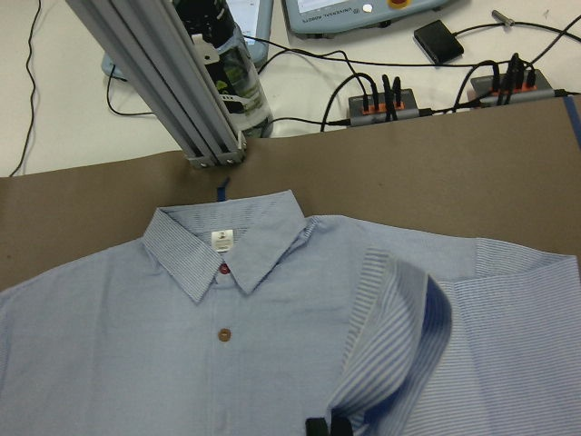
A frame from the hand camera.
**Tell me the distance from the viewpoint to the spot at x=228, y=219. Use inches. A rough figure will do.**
Roughly 19 inches.

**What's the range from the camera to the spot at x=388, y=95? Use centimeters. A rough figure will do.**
Maybe 58 centimeters.

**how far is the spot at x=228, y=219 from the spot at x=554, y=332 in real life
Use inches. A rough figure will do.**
approx 14 inches

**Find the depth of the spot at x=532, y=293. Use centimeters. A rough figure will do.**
Maybe 39 centimeters.

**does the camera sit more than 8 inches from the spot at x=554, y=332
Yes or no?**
yes

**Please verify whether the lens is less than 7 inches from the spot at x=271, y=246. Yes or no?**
no

